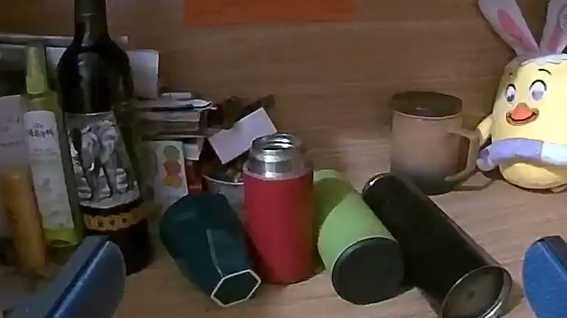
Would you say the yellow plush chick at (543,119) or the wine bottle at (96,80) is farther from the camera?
yellow plush chick
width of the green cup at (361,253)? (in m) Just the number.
0.060
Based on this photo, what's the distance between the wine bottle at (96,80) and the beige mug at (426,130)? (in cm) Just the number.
37.1
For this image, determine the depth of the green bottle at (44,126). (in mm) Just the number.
386
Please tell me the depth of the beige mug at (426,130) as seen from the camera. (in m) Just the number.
0.564
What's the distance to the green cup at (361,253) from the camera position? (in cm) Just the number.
36.9
